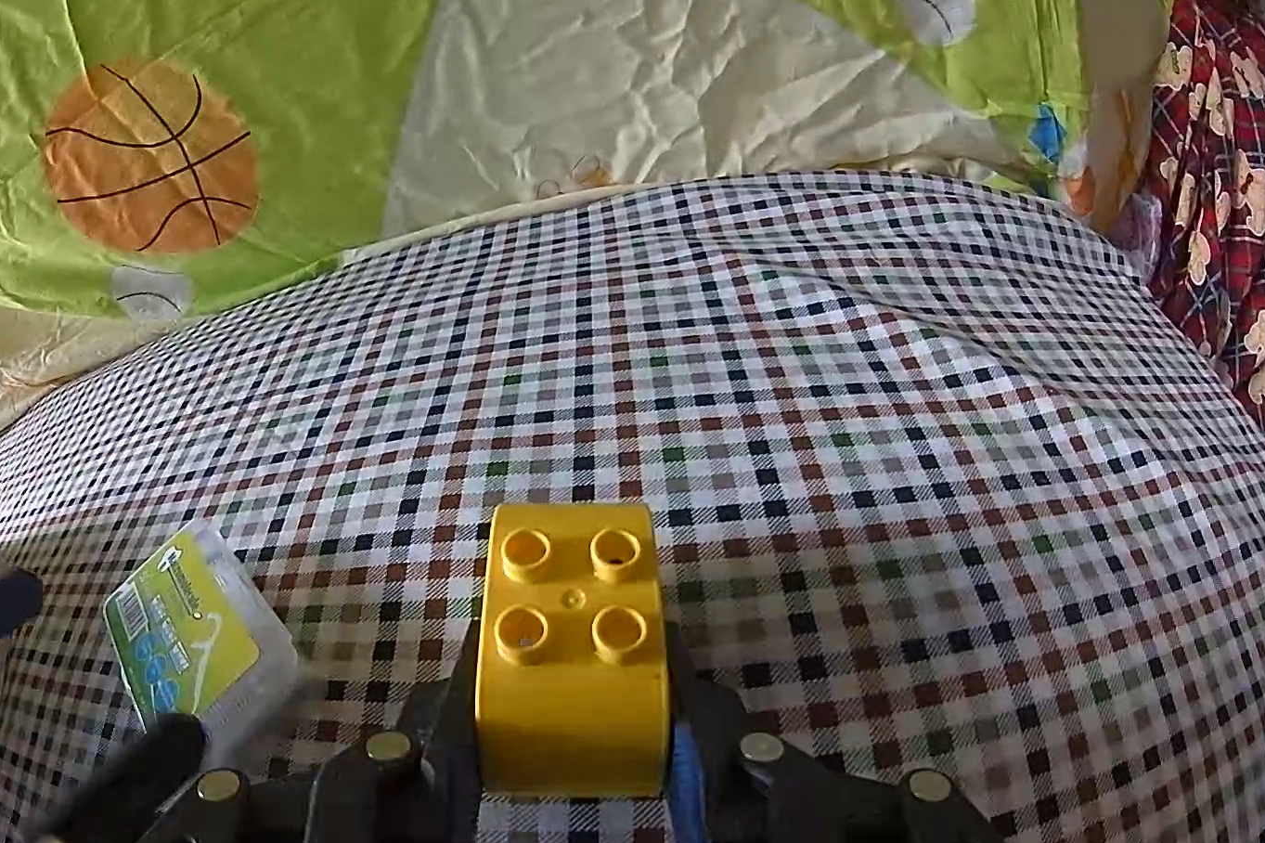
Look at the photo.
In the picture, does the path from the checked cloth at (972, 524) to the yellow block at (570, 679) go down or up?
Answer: down
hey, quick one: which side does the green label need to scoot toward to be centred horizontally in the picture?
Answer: right
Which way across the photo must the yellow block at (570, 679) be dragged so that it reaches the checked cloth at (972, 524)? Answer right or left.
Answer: right
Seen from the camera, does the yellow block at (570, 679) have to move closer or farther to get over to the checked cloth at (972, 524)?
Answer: farther
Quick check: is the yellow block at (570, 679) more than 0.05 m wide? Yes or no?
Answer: No.
